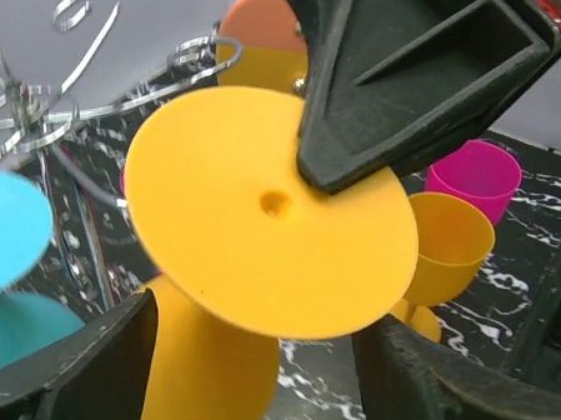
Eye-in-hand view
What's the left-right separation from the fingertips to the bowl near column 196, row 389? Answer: 0.02 m left
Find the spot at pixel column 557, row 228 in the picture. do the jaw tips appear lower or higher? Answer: lower
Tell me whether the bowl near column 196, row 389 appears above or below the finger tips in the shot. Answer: below
